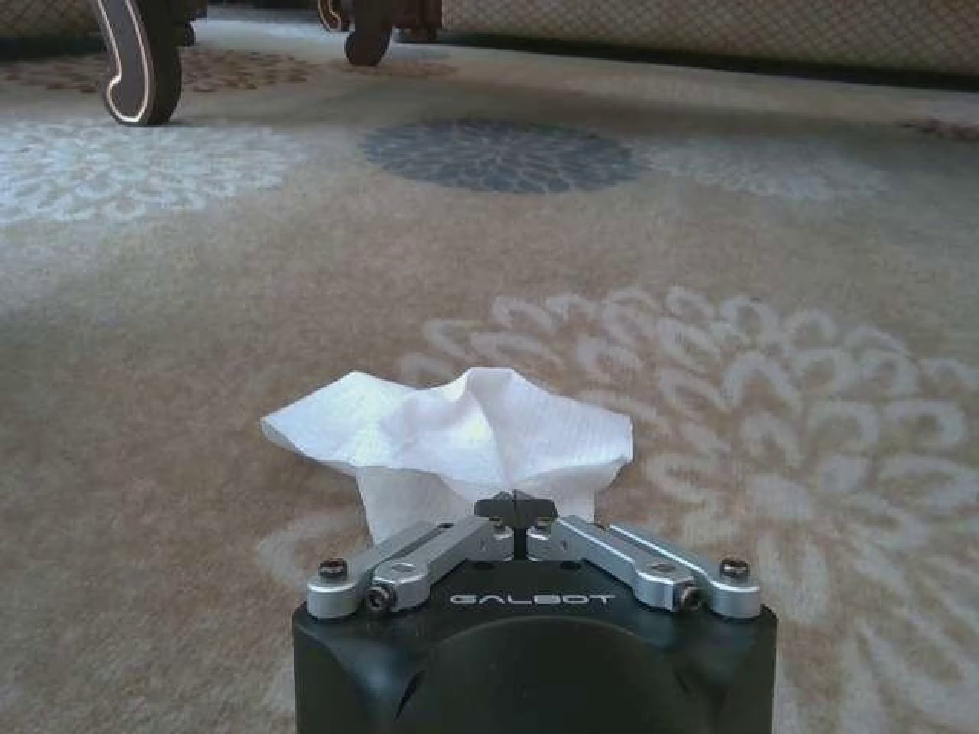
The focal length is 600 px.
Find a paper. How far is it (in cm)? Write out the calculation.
Position in the image: (452, 436)
Edges: (310, 460), (633, 447)
Size in the image = sqrt((633 - 310)**2 + (460 - 447)**2) = 323 px
Actual size ~ 14.9 cm
Distance from the camera = focal length * actual size / size in the image = 600 * 14.9 / 323 = 27.7 cm
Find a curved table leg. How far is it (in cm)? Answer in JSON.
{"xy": [138, 69], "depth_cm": 74.9}
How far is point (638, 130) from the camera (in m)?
0.914
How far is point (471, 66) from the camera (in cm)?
142.8
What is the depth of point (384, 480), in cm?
24.3
